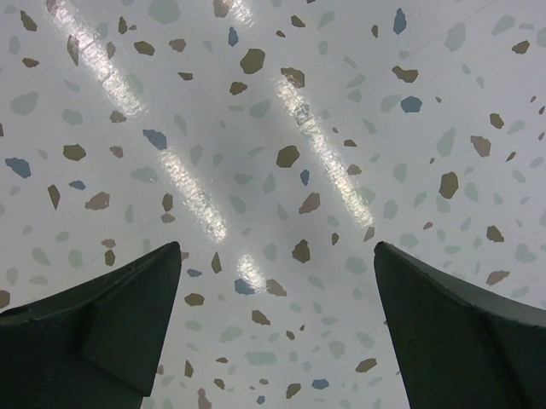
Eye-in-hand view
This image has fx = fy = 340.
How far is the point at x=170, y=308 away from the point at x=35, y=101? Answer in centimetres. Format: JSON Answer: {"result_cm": 19.7}
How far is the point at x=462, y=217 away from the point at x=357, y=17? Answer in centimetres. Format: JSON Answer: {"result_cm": 17.4}
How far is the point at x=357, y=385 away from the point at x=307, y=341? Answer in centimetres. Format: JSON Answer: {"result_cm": 7.0}
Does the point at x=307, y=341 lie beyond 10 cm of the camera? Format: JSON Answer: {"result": true}
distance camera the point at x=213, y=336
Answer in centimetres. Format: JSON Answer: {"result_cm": 28.8}
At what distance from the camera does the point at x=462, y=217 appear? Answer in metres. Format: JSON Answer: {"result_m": 0.271}
